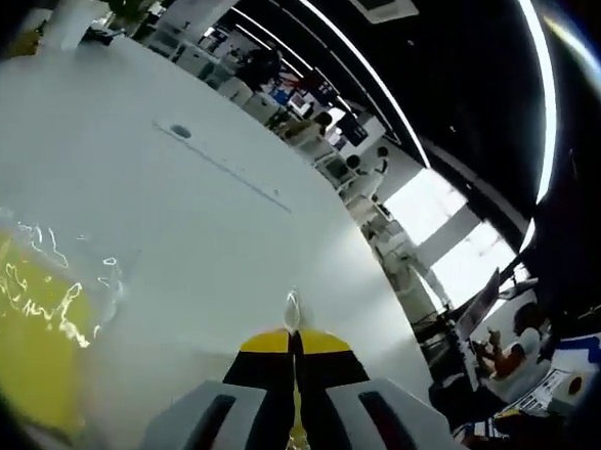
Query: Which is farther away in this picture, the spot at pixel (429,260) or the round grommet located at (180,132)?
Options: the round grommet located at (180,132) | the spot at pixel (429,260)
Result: the spot at pixel (429,260)
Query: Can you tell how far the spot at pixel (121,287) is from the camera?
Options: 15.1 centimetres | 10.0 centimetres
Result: 10.0 centimetres
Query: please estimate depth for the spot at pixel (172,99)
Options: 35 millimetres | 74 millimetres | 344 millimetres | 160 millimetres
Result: 344 millimetres
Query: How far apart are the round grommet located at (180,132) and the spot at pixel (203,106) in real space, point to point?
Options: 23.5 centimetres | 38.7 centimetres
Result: 23.5 centimetres
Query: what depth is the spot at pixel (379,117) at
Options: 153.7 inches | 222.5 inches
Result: 222.5 inches
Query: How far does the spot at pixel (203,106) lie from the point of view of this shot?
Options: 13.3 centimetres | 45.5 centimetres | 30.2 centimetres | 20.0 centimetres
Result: 45.5 centimetres
